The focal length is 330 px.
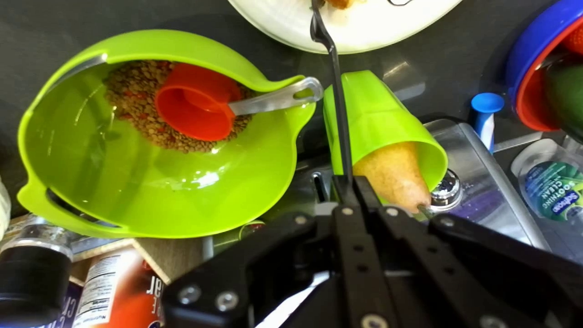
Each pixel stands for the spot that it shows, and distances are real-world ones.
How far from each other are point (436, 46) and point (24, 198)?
368 millimetres

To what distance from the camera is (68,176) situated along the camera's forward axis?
0.852 ft

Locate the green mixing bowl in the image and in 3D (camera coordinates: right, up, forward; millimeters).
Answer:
(77,154), at (-169, 7, 263)

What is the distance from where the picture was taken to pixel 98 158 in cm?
28.2

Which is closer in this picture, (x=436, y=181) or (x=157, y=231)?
(x=436, y=181)

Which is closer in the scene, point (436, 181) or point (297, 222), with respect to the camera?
point (297, 222)

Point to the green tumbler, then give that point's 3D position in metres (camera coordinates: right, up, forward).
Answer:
(365, 98), at (0.060, 0.054, 0.272)

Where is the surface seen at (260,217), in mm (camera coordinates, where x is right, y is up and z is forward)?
(-29, -51, 317)

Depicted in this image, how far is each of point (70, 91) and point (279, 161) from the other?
15.7 cm

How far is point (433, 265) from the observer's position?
90 millimetres

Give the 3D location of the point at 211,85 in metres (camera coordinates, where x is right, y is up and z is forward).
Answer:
(-0.058, 0.056, 0.239)

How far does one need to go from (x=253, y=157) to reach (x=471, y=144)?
0.203 m

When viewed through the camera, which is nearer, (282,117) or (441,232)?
(441,232)

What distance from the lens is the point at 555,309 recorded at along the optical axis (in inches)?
3.57

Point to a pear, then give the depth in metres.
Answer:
(391, 176), 0.236 metres

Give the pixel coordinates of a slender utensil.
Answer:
(340, 98)

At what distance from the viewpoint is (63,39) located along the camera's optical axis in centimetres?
25.4

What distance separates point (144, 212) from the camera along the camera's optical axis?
30.5cm

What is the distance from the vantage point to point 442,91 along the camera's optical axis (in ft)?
1.127

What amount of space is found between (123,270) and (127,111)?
15.3cm

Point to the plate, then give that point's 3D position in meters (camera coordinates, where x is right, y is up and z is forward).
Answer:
(365, 40), at (0.059, 0.100, 0.270)

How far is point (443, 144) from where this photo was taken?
321 mm
